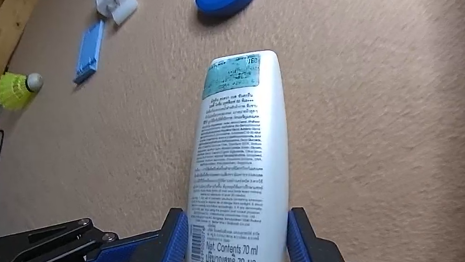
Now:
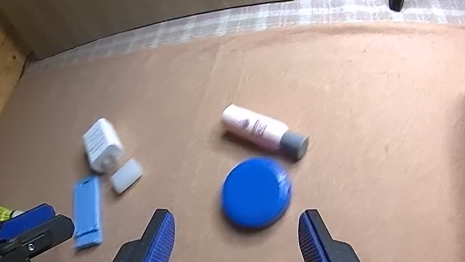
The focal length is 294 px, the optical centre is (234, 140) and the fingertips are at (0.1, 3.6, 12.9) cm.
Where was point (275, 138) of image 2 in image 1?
out of view
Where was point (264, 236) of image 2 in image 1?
[229, 23]
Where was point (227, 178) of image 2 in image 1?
out of view
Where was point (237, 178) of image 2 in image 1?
out of view
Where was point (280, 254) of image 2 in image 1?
[242, 37]
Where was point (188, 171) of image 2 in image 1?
out of view
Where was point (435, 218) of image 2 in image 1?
[402, 0]
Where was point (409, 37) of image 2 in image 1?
out of view
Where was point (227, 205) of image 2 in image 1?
[199, 2]
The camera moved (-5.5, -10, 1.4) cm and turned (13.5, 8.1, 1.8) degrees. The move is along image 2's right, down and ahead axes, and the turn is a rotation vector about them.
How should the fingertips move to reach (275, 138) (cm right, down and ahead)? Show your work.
Same point in image 1: out of view, so can't triangulate
Estimated depth ≈ 20.8 cm
Right of the camera = (x − centre x) × depth / focal length = (275 − 234) × 20.8 / 294 = 2.9 cm
Down from the camera = (y − centre y) × depth / focal length = (138 − 140) × 20.8 / 294 = -0.1 cm
Offset = (right, down, depth) − fingertips = (2.9, -0.1, 20.8) − (0.1, 3.6, 12.9) = (2.8, -3.7, 7.9) cm
Between the fingers? no
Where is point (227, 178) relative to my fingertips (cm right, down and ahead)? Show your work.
Same point in image 1: out of view, so can't triangulate
Estimated depth ≈ 21.2 cm
Right of the camera = (x − centre x) × depth / focal length = (227 − 234) × 21.2 / 294 = -0.5 cm
Down from the camera = (y − centre y) × depth / focal length = (178 − 140) × 21.2 / 294 = 2.7 cm
Offset = (right, down, depth) − fingertips = (-0.5, 2.7, 21.2) − (0.1, 3.6, 12.9) = (-0.6, -0.9, 8.3) cm
Between the fingers? no
